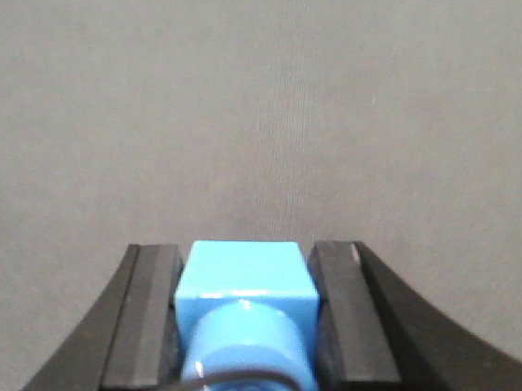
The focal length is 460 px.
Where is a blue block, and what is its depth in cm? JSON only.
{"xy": [247, 297], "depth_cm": 9.2}
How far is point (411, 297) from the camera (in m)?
0.089
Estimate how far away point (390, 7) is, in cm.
51.0
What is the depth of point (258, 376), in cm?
7.9
